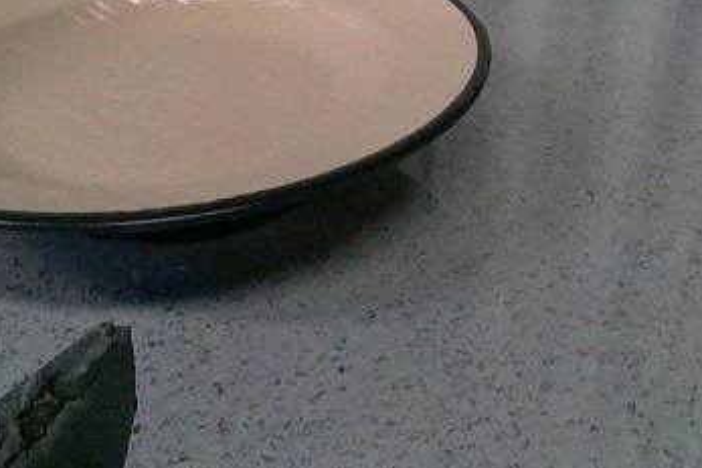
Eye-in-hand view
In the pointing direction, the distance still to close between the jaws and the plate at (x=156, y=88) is 216 mm.
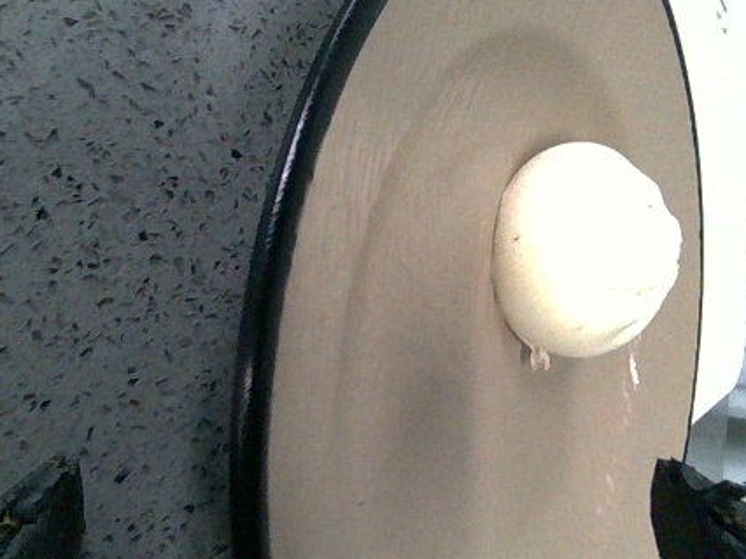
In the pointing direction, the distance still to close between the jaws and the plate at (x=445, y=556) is 53 mm.
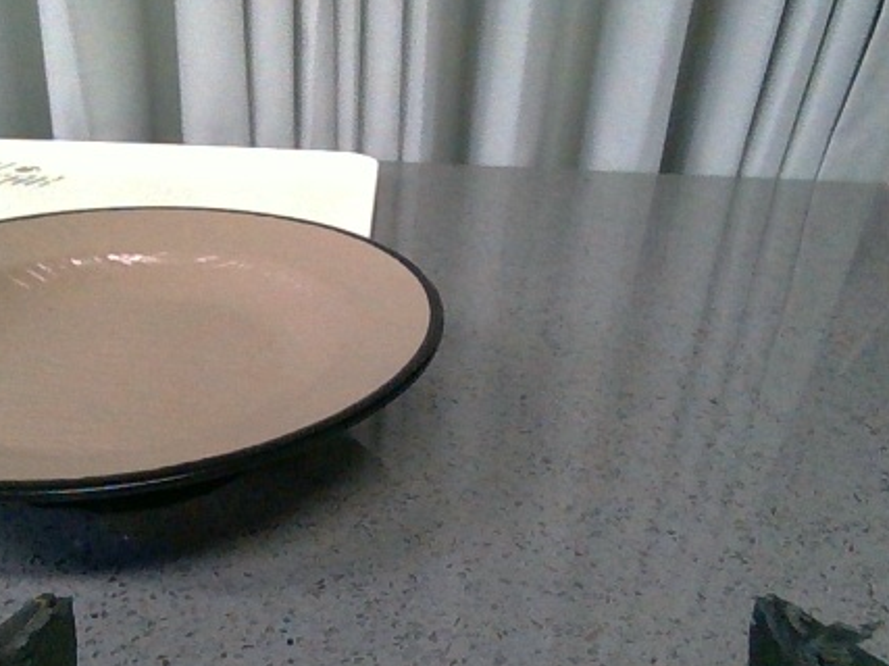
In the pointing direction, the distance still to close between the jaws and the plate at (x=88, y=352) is 215 mm.
